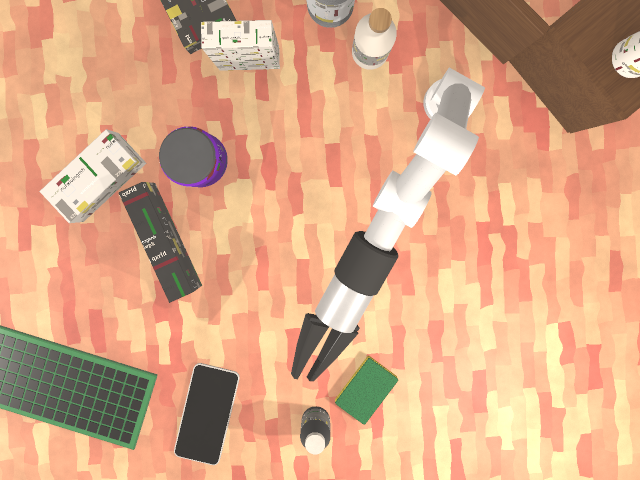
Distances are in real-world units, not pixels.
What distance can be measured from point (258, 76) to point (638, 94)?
1.898 ft

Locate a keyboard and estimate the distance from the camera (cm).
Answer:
[73,388], 130.6 cm

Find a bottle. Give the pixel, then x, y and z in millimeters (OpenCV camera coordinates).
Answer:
(374, 39), at (76, -281, 1116)

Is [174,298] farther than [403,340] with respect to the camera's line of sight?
No

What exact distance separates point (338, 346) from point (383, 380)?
18.6 cm

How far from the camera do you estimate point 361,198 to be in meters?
1.304

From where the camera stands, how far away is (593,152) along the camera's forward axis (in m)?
1.298

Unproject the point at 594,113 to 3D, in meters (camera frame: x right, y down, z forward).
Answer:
(0.391, -0.180, 1.133)

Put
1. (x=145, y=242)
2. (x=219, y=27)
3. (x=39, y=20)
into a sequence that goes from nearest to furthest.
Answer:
(x=219, y=27) → (x=145, y=242) → (x=39, y=20)

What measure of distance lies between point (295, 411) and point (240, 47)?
599 mm

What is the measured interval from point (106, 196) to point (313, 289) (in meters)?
0.366

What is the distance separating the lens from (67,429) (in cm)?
132.6

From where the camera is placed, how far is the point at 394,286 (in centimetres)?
131.1

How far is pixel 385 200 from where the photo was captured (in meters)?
1.049

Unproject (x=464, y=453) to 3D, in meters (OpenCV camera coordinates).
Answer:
(0.241, 0.356, 1.326)

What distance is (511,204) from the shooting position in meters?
1.303

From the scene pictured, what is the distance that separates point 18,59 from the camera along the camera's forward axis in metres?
1.293

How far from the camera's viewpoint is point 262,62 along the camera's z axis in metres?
1.226

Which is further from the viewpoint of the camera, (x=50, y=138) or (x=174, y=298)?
(x=50, y=138)
